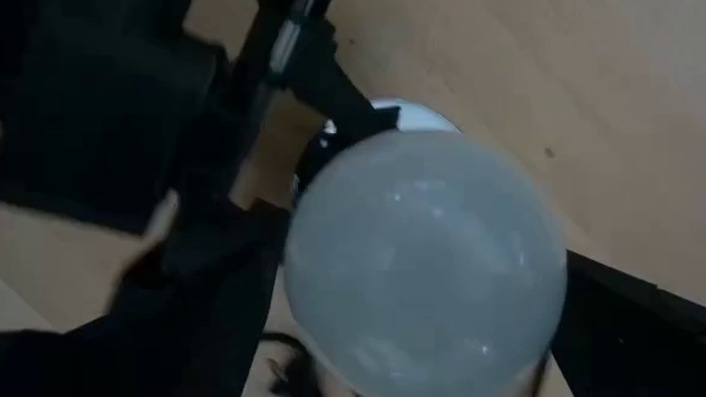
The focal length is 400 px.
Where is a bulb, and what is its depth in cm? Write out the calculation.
Location: (425, 252)
Opposite edges: (286, 264), (564, 264)
Apparent size = 564 - 286 = 278 px
Real size ≈ 5.8 cm
Distance = focal length × real size / apparent size = 400 × 5.8 / 278 = 8.3 cm
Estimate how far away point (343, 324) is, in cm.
7.8
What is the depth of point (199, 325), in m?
0.067
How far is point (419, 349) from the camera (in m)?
0.077
